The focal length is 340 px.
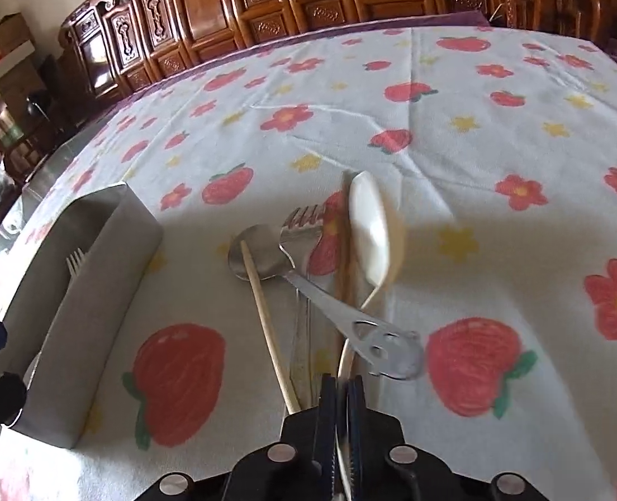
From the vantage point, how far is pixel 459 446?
0.12 metres

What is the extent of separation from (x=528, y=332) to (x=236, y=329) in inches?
6.15

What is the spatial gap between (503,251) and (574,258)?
44mm

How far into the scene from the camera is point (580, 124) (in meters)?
0.22

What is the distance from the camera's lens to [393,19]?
90.7 centimetres

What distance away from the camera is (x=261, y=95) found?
41.1 centimetres

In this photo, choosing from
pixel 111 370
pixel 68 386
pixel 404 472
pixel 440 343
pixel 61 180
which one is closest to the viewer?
pixel 404 472

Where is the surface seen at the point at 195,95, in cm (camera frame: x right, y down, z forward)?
(-19.5, -26.9, 52.5)

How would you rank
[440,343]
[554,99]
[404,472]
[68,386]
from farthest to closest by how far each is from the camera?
[554,99]
[68,386]
[440,343]
[404,472]

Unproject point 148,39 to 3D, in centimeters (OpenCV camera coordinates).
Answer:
(-72.9, -96.9, 121.4)

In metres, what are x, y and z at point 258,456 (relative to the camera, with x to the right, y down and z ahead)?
(-0.013, 0.048, 0.071)

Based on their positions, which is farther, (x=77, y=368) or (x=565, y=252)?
(x=77, y=368)

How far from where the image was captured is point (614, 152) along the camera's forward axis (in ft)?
0.63

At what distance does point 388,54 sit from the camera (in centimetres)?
40.2

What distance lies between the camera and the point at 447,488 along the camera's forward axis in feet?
0.18

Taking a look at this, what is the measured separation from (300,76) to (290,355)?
38.3 cm

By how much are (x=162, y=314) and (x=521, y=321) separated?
8.58 inches

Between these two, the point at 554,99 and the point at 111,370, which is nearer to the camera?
the point at 111,370

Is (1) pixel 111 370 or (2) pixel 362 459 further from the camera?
(1) pixel 111 370

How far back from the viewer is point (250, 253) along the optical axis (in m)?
0.22

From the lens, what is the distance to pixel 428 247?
7.30 inches

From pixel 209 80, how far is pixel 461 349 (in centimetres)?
61.1

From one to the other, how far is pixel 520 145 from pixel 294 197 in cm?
17.8
